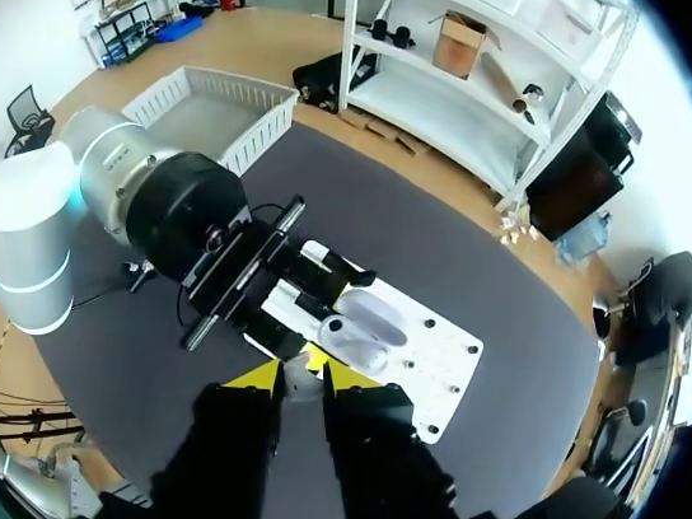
**Question:** Tell me how far it is between pixel (218, 157) and pixel (391, 154). I need it in cm.
**Answer:** 122 cm

**Question:** Please report the distance between the lens and pixel (391, 154). I need it in cm.
**Answer:** 145 cm

**Question:** How far back from the lens is pixel (359, 213)? I need it in cm.
**Answer:** 40 cm

**Question:** From the camera's point of view, which is nearer: pixel (325, 52) or pixel (157, 438)?
**Answer:** Pixel (157, 438)

**Question:** Is it the case that pixel (218, 157) is closer to the camera than pixel (464, 97)?
**Answer:** Yes

**Question:** depth from camera for pixel (374, 111)
I need it in cm.
**Answer:** 141 cm

**Question:** I need the actual distance from pixel (359, 213) to pixel (325, 52), not the on-screen one. I need it in cm.
**Answer:** 232 cm

**Question:** For the log: distance between pixel (157, 438) and pixel (464, 97)? I need it in cm.
**Answer:** 208 cm

